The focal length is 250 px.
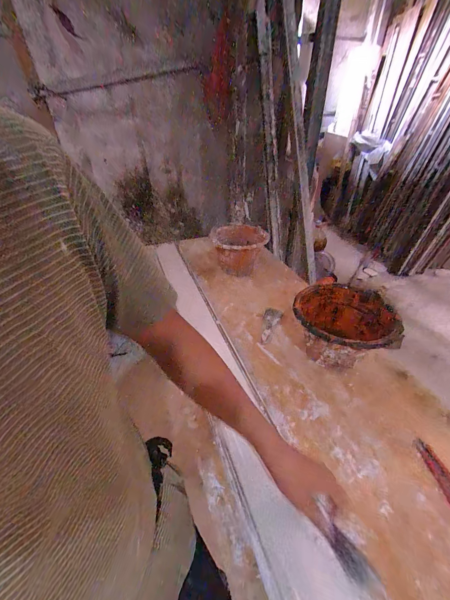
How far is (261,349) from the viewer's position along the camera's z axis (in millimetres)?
776

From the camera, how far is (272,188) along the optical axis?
1397 millimetres

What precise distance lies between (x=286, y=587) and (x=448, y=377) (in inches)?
93.61

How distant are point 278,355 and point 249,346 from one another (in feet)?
0.30

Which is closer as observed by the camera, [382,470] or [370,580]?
[370,580]

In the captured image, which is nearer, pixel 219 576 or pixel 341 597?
pixel 341 597

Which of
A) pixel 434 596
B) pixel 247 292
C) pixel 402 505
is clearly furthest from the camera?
pixel 247 292

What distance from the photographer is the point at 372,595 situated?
34.8 cm

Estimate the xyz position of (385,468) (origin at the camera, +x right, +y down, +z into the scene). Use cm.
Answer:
(32.8, 34.5, 52.0)

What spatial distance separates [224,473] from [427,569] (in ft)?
1.16

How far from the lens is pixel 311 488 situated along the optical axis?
0.37 metres

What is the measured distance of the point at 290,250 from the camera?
1.60m

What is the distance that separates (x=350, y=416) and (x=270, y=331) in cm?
33.0

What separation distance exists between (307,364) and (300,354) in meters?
0.04

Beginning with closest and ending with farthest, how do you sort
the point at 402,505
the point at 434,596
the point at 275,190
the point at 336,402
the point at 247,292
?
1. the point at 434,596
2. the point at 402,505
3. the point at 336,402
4. the point at 247,292
5. the point at 275,190

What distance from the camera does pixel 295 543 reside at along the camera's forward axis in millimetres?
395

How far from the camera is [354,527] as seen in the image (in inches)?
17.55

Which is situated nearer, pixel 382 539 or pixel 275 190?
pixel 382 539

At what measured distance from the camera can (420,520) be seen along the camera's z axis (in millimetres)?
456

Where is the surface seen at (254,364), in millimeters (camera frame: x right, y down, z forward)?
(85, 187, 735)

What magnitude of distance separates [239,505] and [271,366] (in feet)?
1.14

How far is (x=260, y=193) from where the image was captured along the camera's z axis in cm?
139.4

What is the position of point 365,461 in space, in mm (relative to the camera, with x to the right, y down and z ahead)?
(293, 337, 531)
